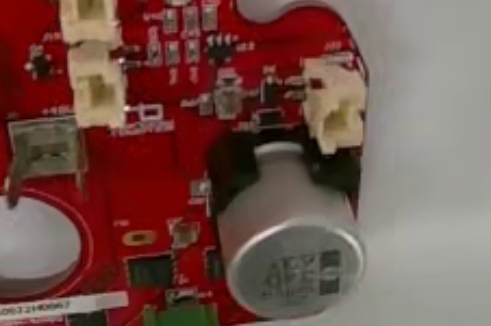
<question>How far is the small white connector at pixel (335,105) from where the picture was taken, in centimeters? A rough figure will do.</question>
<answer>10</answer>
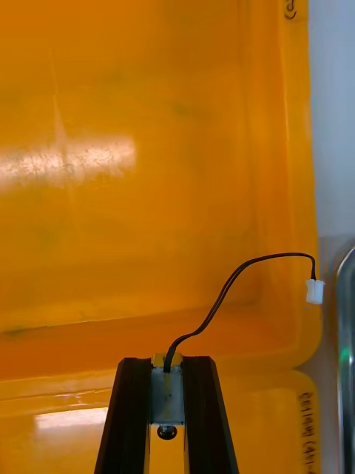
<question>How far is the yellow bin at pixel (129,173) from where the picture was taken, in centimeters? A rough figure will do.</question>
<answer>24</answer>
